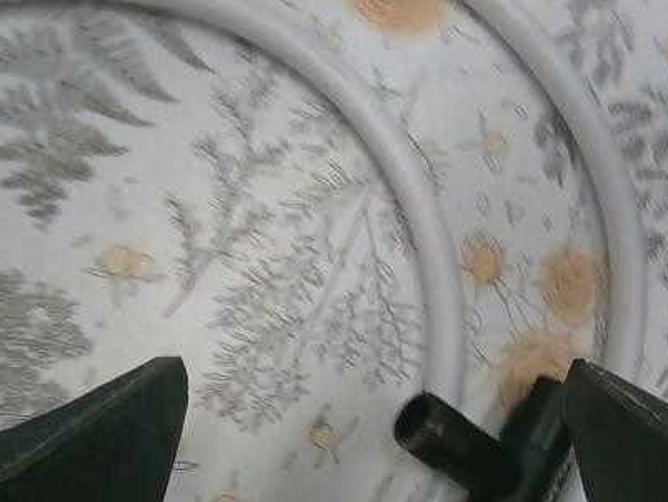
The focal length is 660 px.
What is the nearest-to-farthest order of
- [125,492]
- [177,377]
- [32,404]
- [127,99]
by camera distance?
1. [125,492]
2. [177,377]
3. [32,404]
4. [127,99]

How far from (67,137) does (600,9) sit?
0.223 m

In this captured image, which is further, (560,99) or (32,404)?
(560,99)

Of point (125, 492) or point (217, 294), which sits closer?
point (125, 492)

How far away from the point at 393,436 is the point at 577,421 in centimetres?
8.5

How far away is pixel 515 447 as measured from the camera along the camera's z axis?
0.221m

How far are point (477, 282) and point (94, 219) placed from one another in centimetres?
14.1

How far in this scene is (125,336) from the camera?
228 mm

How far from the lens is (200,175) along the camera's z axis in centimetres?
24.3

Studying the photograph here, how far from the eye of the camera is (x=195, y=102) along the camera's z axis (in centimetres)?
24.8

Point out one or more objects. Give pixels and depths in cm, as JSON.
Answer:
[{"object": "black fitting", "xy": [487, 457], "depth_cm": 20.9}]

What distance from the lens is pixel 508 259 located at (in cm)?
25.3

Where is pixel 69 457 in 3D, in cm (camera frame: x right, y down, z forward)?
(-3.9, 3.1, 9.7)

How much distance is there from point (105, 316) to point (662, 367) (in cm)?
21.4

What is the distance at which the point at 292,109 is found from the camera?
0.828ft

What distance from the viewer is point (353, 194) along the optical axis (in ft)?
0.819

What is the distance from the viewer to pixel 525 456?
8.60 inches

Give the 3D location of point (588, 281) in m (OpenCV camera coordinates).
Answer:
(0.103, 0.012, 0.256)
